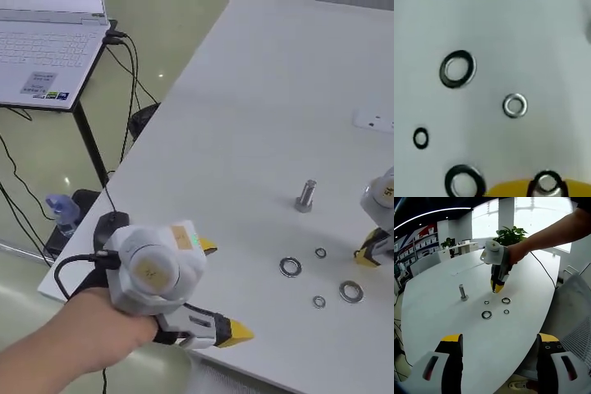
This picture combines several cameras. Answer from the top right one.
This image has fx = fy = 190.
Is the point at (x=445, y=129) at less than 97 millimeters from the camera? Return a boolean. false
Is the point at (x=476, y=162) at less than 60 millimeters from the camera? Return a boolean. false
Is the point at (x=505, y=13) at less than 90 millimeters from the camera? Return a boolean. false
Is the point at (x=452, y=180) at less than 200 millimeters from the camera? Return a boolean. true
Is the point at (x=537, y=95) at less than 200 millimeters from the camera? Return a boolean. true
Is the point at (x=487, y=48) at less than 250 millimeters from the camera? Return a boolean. true
